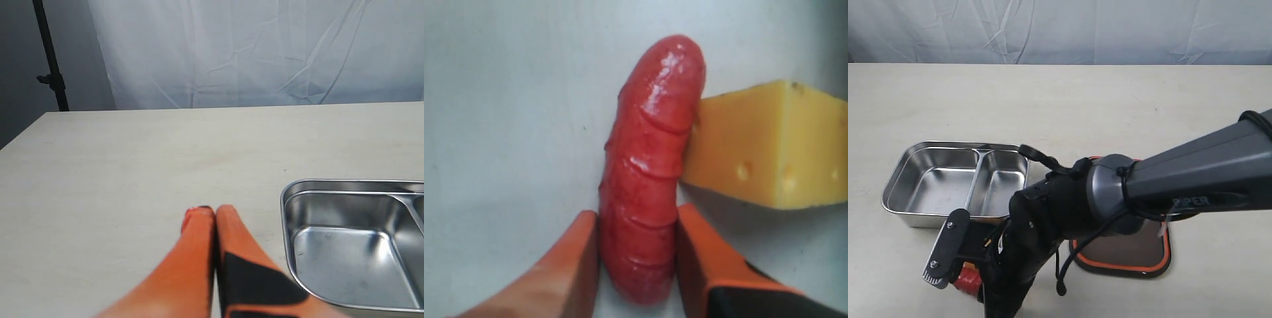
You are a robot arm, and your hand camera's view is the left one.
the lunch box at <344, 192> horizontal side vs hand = right
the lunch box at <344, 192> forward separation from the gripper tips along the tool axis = 22 cm
